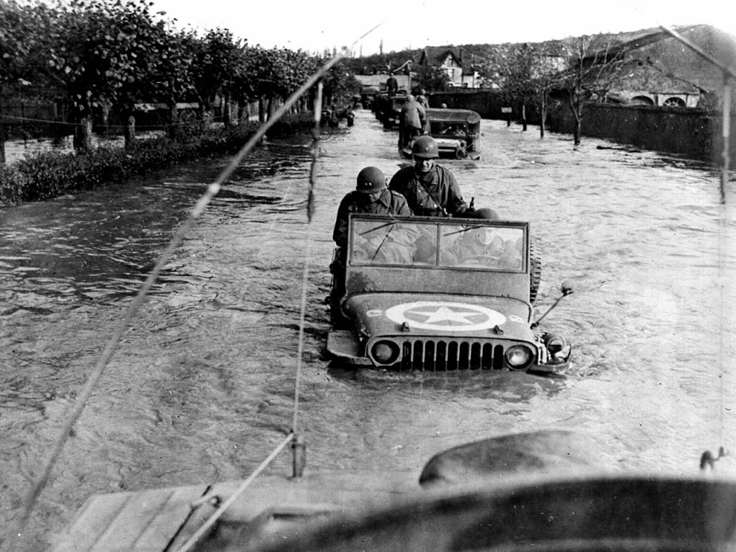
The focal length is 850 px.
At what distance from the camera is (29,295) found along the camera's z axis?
406 inches

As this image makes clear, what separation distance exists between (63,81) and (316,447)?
15807 mm

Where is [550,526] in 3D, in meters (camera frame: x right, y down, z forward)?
(0.40, 0.55, 1.85)

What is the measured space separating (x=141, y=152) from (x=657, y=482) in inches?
903

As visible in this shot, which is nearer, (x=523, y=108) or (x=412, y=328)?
(x=412, y=328)

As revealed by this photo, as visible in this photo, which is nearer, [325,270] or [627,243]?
[325,270]

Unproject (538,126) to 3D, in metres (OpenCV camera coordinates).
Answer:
(10.83, -9.48, 53.60)

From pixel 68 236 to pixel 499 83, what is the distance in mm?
51380

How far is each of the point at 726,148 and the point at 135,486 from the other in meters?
3.92

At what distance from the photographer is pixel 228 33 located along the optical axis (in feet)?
105

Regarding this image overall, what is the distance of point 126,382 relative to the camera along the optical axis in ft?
24.2

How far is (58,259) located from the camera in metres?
12.5

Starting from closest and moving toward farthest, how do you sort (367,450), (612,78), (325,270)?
1. (367,450)
2. (325,270)
3. (612,78)

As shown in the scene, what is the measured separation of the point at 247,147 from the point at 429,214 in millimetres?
5692

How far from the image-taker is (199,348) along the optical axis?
8390mm

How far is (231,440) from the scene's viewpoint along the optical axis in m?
6.09

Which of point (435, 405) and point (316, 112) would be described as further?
point (435, 405)

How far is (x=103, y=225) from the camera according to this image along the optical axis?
15.3m

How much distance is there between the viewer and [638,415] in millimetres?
6841

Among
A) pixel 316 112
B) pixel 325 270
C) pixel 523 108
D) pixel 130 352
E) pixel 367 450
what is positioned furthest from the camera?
pixel 523 108

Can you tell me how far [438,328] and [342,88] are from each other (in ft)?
203

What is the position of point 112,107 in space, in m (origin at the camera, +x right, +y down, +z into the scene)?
(-7.42, -4.90, 24.51)

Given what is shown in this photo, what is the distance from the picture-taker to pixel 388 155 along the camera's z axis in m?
29.9
